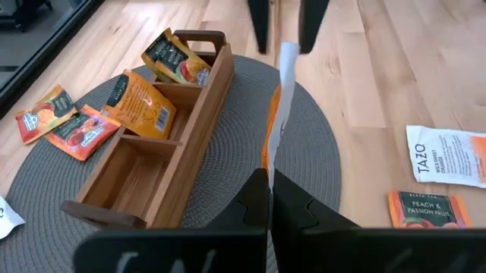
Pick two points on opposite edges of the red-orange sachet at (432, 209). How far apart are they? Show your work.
Actual size ~ 6.5 cm
Edge pixels: (389, 209), (465, 209)
Apparent size = 465 - 389 = 76 px
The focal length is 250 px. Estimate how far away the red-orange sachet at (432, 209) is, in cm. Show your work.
Depth = focal length * actual size / apparent size = 250 * 6.5 / 76 = 21.4 cm
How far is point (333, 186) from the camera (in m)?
0.240
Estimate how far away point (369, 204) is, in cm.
22.7
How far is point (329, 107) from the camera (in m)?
0.299
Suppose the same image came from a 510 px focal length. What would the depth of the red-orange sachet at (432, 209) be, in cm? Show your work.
Depth = focal length * actual size / apparent size = 510 * 6.5 / 76 = 43.6 cm
